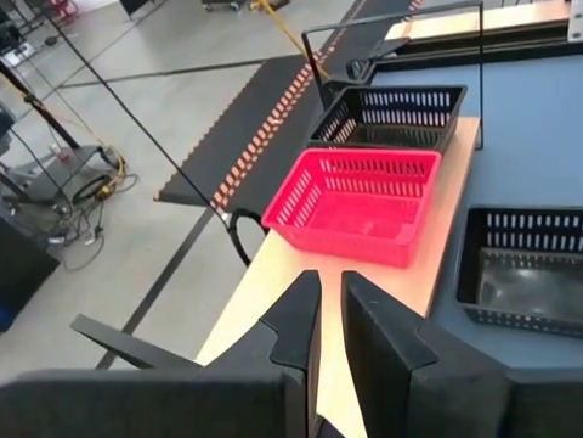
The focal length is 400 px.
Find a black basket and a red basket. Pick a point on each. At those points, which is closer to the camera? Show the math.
Black basket: pixel (569, 269), depth ~ 35.9 cm
Red basket: pixel (350, 206), depth ~ 44.3 cm
Comparison: 35.9 < 44.3
Answer: black basket
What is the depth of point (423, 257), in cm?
36.9
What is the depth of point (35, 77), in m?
4.14
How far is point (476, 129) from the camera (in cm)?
45.7
